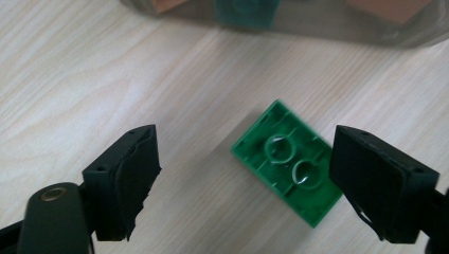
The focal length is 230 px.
(1) Tell me the actual length of the green brick seen at (284,152). Tell me briefly.
Solution: It comes to about 4.9cm.
(2) To pick up the green brick seen at (284,152), how wide is it across? Tell me briefly.
Solution: It measures about 3.2cm.
(3) How far does the camera sit from the green brick seen at (284,152)? Tell me briefly.
Solution: Its depth is about 10.5cm.
